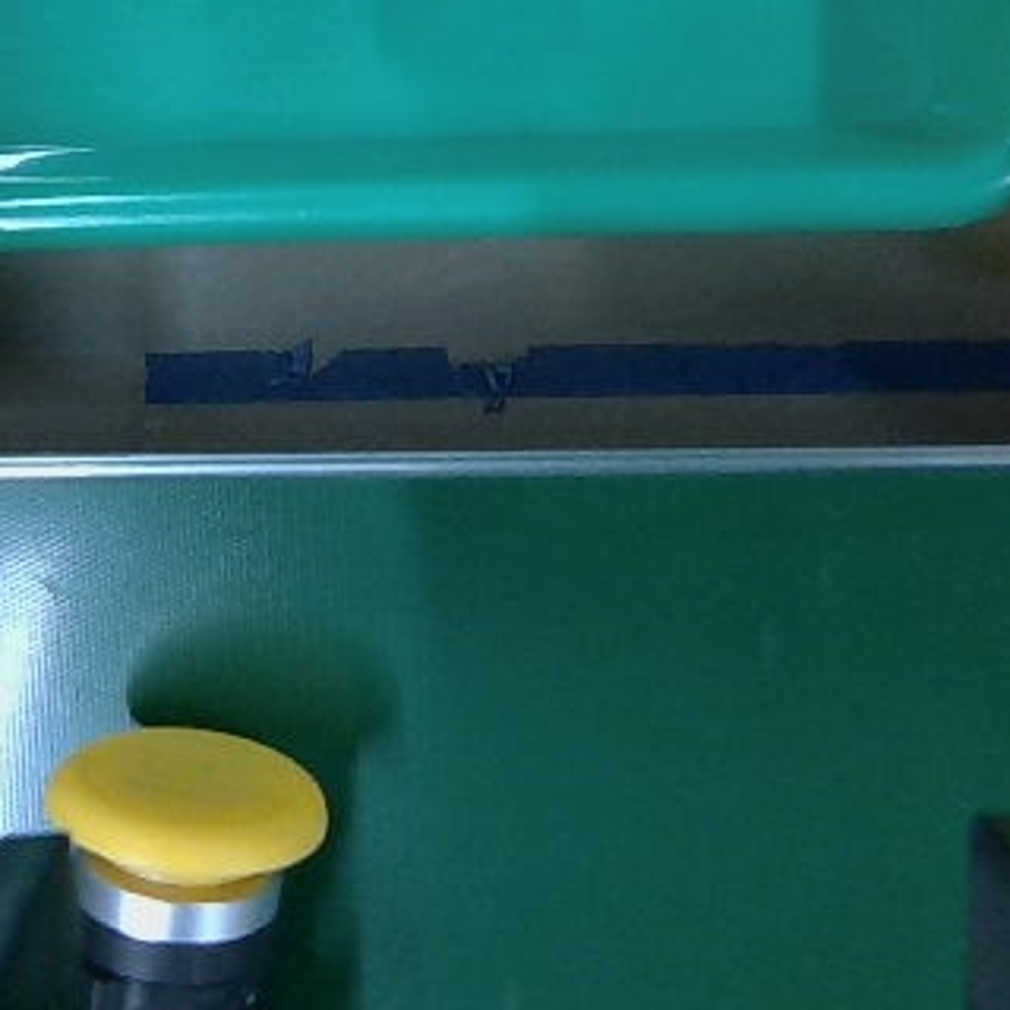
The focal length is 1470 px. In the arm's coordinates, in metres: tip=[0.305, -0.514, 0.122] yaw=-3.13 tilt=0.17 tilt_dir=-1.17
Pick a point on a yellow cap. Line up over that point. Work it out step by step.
Yellow cap: pixel (168, 803)
Spot straight below the gripper: (511, 740)
Offset right in the picture ≈ -0.047 m
Offset up in the picture ≈ -0.004 m
Picture right, in the arm's axes = (cos(yaw), sin(yaw)) = (cos(-3.13), sin(-3.13)) = (-1.000, -0.012)
Picture up, in the arm's axes = (-sin(yaw), cos(yaw)) = (0.012, -1.000)
Move = offset right · picture right + offset up · picture up = -0.047 · (-1.000, -0.012) + (-0.004) · (0.012, -1.000) = (0.047, 0.005) m
Goal = tip + move = (0.305, -0.514) + (0.047, 0.005) = (0.352, -0.509) m
Distance to move = √(0.047² + 0.005²) = 0.047 m
Lined up already (within 0.02 m)? 0.047 ≥ 0.02, so no
